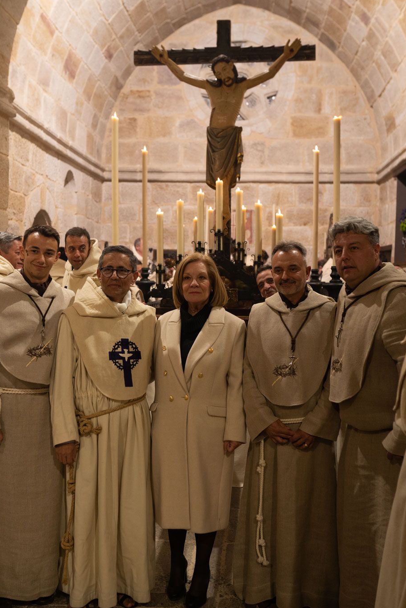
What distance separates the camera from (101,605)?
2.72m

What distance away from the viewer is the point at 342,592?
259 centimetres

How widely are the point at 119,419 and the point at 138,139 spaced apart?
27.1 feet

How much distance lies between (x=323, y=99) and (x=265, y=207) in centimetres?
212

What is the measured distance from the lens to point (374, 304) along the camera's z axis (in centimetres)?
256

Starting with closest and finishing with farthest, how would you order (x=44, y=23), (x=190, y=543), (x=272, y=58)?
1. (x=190, y=543)
2. (x=272, y=58)
3. (x=44, y=23)

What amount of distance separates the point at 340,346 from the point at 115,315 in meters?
1.08

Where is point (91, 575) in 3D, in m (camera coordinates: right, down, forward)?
(-0.53, 1.29, 2.78)

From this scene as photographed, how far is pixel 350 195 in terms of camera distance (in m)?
10.2

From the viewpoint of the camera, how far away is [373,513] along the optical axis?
99.8 inches

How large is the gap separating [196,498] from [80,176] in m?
7.19

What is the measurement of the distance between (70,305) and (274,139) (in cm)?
810

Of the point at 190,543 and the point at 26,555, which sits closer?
the point at 26,555

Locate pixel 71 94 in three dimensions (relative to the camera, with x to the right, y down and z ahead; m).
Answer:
(-1.89, -3.01, 8.27)

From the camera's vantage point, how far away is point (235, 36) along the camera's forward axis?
33.3 feet

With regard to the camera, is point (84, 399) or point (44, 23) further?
point (44, 23)

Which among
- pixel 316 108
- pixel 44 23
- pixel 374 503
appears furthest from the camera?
pixel 316 108

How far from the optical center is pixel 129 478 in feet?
9.22

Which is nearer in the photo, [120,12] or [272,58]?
[272,58]

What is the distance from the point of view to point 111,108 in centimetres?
1007

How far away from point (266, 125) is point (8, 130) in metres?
6.08

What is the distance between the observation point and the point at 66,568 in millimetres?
2792

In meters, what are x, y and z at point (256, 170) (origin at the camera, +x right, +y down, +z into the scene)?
(0.94, -2.35, 10.19)
